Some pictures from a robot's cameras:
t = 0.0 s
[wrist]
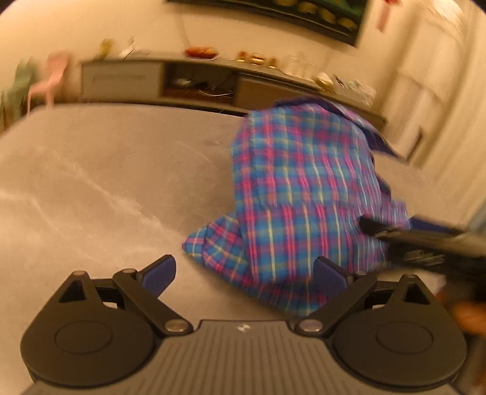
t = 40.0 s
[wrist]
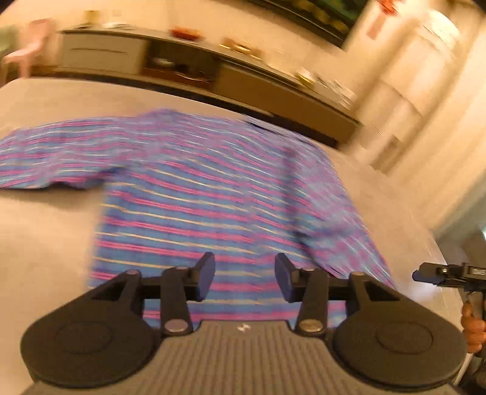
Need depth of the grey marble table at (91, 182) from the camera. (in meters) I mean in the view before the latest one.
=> 0.266 meters or so.
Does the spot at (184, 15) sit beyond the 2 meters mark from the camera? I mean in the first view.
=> No.
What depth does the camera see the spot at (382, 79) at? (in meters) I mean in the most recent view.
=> Maybe 1.494 meters.
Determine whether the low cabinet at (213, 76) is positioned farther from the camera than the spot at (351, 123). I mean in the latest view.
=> No.
